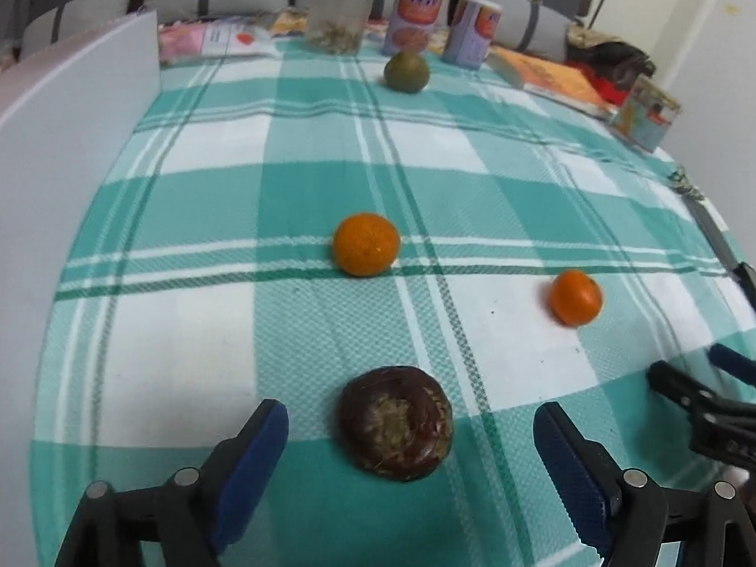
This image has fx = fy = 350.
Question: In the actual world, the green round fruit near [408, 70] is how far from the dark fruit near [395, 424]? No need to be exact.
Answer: 34 cm

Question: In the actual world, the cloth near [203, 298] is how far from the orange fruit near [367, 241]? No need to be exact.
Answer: 8 cm

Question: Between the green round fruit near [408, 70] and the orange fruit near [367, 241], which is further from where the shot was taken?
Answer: The green round fruit

